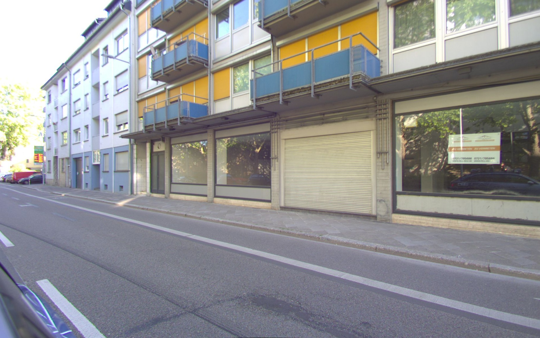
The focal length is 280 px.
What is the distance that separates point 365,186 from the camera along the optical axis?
8.35 metres

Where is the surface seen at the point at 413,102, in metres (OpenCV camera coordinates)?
(3.93, -1.70, 7.50)

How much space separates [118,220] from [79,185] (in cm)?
2273

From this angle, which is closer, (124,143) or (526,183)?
(526,183)

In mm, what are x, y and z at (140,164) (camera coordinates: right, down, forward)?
(-8333, -214, 18624)

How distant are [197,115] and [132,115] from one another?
8.46m

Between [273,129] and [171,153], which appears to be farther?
[171,153]

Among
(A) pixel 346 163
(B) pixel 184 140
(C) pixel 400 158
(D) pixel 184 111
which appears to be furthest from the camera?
(B) pixel 184 140

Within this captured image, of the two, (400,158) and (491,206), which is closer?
(491,206)

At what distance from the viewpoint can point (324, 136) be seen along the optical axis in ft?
30.5

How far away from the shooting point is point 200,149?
17311 mm

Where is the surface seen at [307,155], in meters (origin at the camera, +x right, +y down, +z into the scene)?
(1.46, -0.41, 9.74)

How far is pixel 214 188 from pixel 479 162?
993 cm

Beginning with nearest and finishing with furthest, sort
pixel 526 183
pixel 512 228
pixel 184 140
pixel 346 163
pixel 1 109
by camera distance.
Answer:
pixel 512 228 < pixel 346 163 < pixel 184 140 < pixel 526 183 < pixel 1 109

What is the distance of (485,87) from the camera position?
649cm

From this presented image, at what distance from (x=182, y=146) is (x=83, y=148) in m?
15.7

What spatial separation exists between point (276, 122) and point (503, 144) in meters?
6.55

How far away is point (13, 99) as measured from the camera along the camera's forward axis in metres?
75.2

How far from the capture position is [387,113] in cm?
784

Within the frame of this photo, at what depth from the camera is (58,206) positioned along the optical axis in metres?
14.5

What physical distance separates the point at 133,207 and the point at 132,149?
6783 mm

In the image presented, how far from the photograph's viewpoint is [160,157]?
647 inches

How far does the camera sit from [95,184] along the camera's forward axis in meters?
24.8
